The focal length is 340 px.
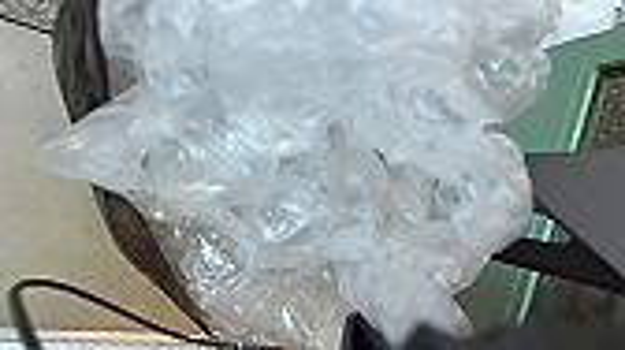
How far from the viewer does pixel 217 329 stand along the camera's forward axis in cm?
19.2

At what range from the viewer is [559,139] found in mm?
916

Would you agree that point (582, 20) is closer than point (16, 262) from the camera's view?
No

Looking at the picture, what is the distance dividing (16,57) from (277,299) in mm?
717

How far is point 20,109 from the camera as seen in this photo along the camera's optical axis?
60.4 cm

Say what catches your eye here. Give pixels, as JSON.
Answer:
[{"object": "trash bag", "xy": [306, 176]}]

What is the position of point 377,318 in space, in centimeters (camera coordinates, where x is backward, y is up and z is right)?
(-10.9, -4.6, 2.1)

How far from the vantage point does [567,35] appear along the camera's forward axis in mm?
1070

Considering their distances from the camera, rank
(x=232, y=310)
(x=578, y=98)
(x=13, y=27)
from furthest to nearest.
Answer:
(x=578, y=98)
(x=13, y=27)
(x=232, y=310)

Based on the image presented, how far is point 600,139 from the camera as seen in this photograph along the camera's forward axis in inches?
34.39

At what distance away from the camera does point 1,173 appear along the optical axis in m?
0.595

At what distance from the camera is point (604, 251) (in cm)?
19.6

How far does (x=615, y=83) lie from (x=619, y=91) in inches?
0.88

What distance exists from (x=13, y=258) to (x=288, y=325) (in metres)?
0.680

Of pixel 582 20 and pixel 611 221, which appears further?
pixel 582 20

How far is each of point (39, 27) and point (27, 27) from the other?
0.055ft

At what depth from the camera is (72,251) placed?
2.094 ft

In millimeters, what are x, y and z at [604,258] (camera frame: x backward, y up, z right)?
(-199, -50, 173)
